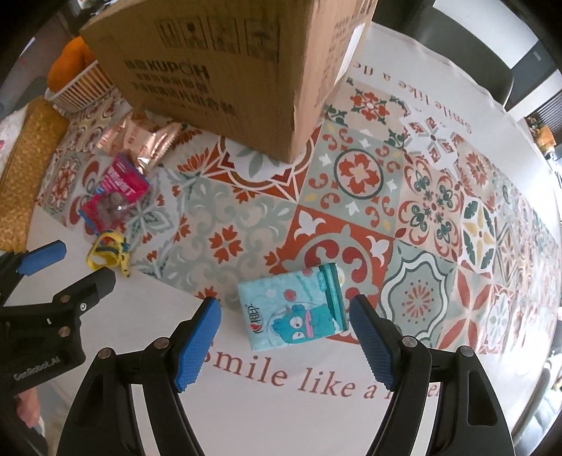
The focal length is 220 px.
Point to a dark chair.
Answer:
[490,55]

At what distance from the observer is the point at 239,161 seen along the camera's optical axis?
0.18 m

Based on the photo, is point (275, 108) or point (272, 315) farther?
point (272, 315)

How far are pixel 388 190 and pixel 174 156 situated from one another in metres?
0.21

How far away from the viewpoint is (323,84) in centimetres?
10.6

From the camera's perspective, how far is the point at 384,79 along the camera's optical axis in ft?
0.69

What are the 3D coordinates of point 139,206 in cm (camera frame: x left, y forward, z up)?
(13.9, 17.3, 3.4)

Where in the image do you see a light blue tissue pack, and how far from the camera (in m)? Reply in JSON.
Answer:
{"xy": [293, 312], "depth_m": 0.140}

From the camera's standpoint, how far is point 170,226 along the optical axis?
172 millimetres

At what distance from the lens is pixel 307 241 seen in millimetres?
175

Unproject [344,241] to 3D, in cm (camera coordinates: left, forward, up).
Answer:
(-5.0, 17.6, 0.0)

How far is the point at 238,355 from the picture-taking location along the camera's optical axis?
0.524ft

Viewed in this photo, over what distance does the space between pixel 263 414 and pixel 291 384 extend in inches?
1.75

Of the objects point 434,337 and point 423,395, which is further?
point 434,337

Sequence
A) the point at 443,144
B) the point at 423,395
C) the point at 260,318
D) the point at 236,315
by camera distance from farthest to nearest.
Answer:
the point at 443,144, the point at 236,315, the point at 260,318, the point at 423,395

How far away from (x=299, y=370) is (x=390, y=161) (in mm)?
214

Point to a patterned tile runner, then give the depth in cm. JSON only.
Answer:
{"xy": [386, 196], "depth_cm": 18.3}

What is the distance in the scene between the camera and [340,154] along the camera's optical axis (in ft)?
0.61

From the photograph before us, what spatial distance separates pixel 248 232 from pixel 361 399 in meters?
0.19

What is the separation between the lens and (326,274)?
14.5 centimetres
